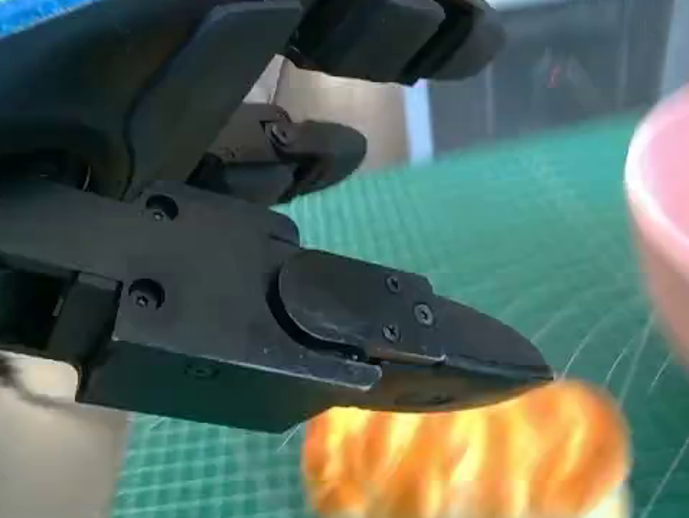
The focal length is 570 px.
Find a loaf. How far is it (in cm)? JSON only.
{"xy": [469, 472], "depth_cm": 18.4}
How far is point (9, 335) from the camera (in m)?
0.071
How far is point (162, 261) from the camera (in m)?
0.071
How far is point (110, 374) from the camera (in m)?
0.069
